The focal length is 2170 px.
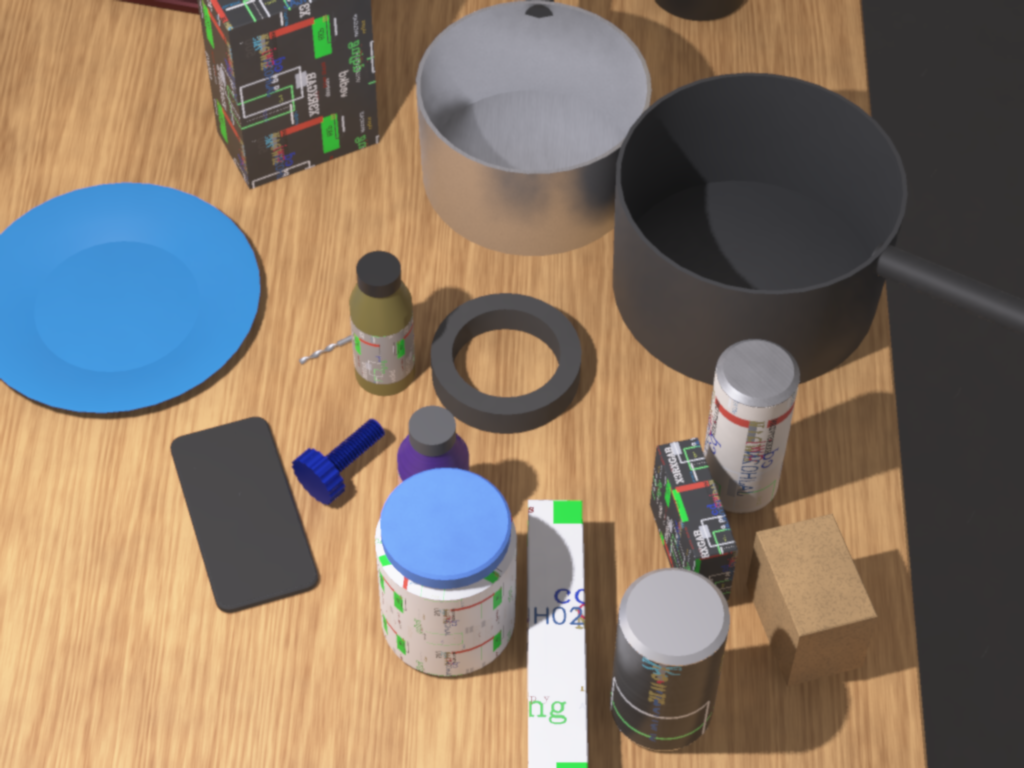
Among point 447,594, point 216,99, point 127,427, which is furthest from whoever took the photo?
point 216,99

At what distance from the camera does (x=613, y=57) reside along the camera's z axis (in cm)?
161.8

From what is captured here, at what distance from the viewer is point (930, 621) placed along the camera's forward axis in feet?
7.784

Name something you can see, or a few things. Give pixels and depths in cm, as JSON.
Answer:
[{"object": "box", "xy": [692, 514], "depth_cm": 137.9}, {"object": "plate", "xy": [121, 296], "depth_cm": 156.3}]

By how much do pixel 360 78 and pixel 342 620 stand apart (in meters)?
0.417

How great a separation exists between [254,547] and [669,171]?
423 mm

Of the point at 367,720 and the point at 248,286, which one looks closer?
the point at 367,720

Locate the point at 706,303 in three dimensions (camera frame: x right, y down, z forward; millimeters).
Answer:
(131, -54, 1454)

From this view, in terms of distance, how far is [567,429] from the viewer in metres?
1.505

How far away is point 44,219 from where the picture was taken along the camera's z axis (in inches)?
62.56

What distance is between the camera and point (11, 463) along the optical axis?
1.484 m

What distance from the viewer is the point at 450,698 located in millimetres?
1384

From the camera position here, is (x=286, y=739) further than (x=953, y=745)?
No

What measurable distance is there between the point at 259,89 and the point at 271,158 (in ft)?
0.249

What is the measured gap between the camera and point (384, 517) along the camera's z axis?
131.7 cm

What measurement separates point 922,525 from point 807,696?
3.583ft

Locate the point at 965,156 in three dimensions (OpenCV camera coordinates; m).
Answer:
(0.579, -0.290, 2.764)

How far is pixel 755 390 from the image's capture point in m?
1.362
